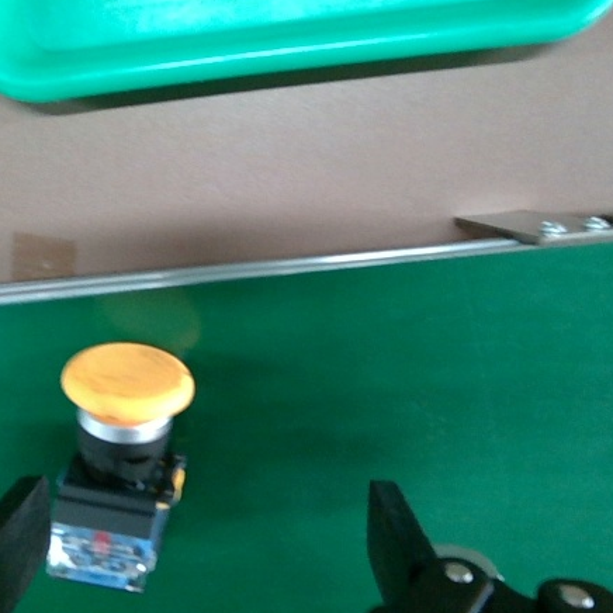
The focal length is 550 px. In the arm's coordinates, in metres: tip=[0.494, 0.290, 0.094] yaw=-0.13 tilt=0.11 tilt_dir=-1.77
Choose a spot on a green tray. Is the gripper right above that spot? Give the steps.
Green tray: at (47, 27)
Spot straight below the gripper: (218, 446)
Error right in the picture ~ -0.071 m
Error up in the picture ~ 0.155 m
Picture right, in the arm's axes = (cos(yaw), sin(yaw)) = (cos(-0.13), sin(-0.13)) = (0.992, -0.130)
Picture up, in the arm's axes = (-sin(yaw), cos(yaw)) = (0.130, 0.992)
Move = error right * picture right + error up * picture up = -0.071 * (0.992, -0.130) + 0.155 * (0.130, 0.992) = (-0.050, 0.163) m
Target = tip + move = (0.494, 0.290) + (-0.050, 0.163) = (0.444, 0.453) m
Length of the move = sqrt((-0.050)**2 + 0.163**2) = 0.170 m
Lined up (within 0.02 m)? 0.170 >= 0.02, so no
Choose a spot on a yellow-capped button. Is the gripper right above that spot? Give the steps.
Yellow-capped button: at (125, 384)
Spot straight below the gripper: (218, 446)
Error right in the picture ~ -0.026 m
Error up in the picture ~ 0.033 m
Picture right, in the arm's axes = (cos(yaw), sin(yaw)) = (cos(-0.13), sin(-0.13)) = (0.992, -0.130)
Picture up, in the arm's axes = (-sin(yaw), cos(yaw)) = (0.130, 0.992)
Move = error right * picture right + error up * picture up = -0.026 * (0.992, -0.130) + 0.033 * (0.130, 0.992) = (-0.022, 0.036) m
Target = tip + move = (0.494, 0.290) + (-0.022, 0.036) = (0.472, 0.326) m
Length of the move = sqrt((-0.022)**2 + 0.036**2) = 0.042 m
Lined up (within 0.02 m)? 0.042 >= 0.02, so no
